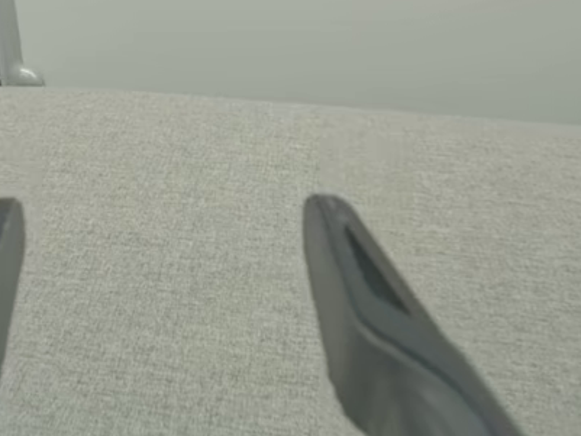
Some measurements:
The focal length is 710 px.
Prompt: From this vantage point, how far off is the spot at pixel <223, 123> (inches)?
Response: 15.3

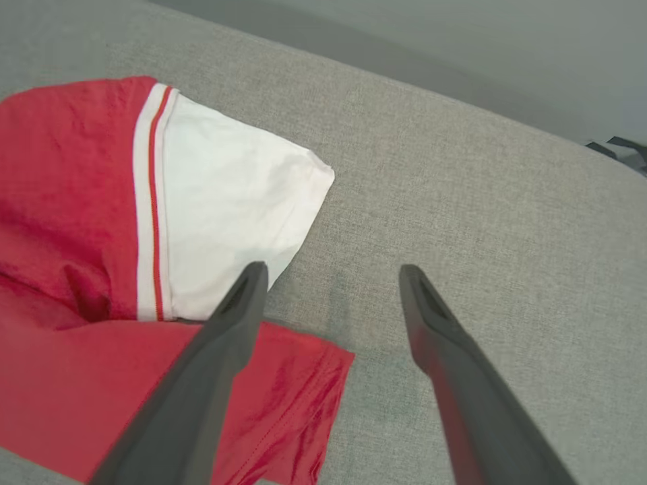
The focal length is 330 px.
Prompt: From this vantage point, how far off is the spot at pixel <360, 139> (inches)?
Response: 9.6

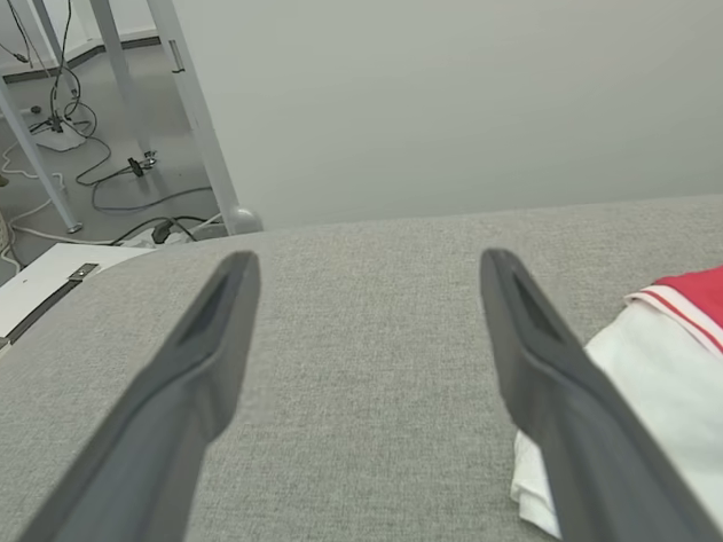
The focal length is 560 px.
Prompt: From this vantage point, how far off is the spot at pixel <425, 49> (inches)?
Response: 21.0

